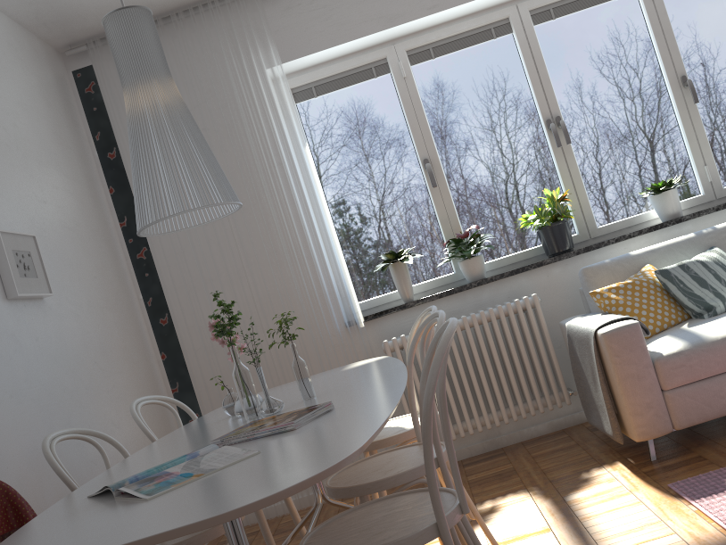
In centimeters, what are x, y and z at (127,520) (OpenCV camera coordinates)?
(-42, 44, 141)

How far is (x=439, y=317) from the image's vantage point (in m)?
2.40

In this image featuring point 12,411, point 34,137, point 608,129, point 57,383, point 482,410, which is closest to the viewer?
point 12,411

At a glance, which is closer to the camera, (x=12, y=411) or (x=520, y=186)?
(x=12, y=411)

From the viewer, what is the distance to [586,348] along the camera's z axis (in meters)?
3.60

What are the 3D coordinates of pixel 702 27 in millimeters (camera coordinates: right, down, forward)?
(1996, -1442, 4663)

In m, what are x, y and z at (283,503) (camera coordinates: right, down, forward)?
(-0.45, 1.29, 4.41)

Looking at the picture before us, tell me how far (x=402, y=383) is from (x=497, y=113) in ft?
9.65

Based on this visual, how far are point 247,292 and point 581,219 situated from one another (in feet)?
6.51

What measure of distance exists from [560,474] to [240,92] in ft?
8.70

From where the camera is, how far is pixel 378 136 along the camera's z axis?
15.6 feet

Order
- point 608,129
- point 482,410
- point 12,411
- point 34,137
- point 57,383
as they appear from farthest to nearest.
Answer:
point 608,129
point 482,410
point 34,137
point 57,383
point 12,411

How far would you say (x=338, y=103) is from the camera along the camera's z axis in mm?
4771

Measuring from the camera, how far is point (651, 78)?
4.68m

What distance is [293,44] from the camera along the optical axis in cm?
454

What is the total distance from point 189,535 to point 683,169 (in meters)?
3.62

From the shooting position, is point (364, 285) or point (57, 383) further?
point (364, 285)

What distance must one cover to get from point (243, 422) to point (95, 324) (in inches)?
66.5

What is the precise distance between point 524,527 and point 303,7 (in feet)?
10.1

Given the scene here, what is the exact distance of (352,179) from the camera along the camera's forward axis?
476 centimetres

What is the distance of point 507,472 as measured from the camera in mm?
3872

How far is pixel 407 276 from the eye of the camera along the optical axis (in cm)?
448

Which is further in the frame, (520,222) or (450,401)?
(520,222)
